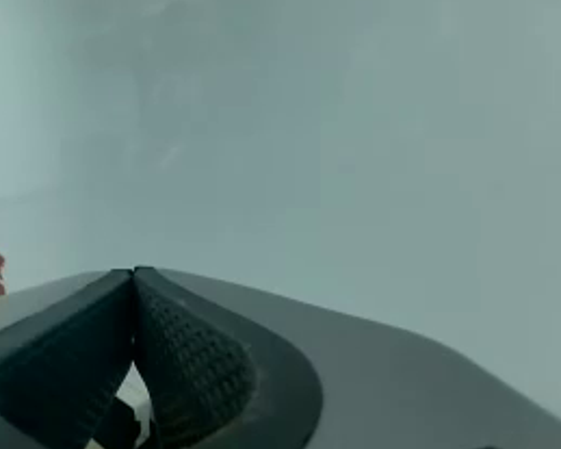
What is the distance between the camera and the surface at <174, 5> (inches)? Around 5.4 in.
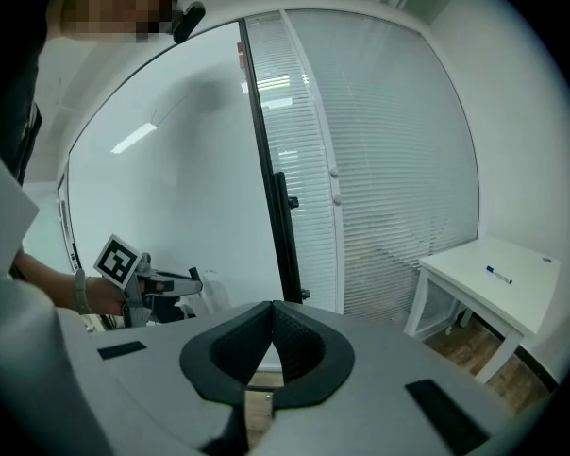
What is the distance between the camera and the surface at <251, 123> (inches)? Around 9.6 in.
